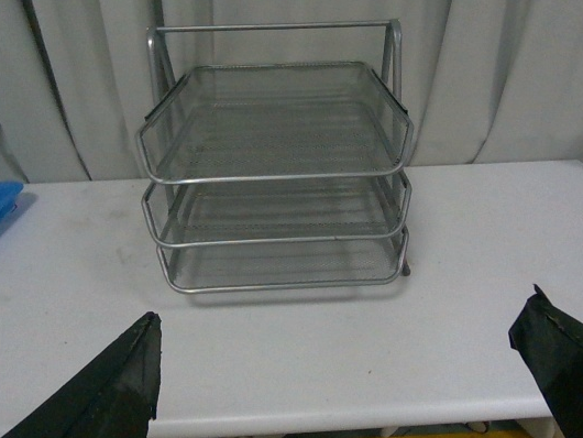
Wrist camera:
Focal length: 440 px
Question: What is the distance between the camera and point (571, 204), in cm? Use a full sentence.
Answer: Relative to the camera, point (571, 204) sits at a depth of 66.2 cm.

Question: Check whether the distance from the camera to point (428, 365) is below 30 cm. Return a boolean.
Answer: False

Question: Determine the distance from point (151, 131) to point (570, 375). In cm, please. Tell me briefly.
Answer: Straight-line distance, point (151, 131) to point (570, 375): 45.7 cm.

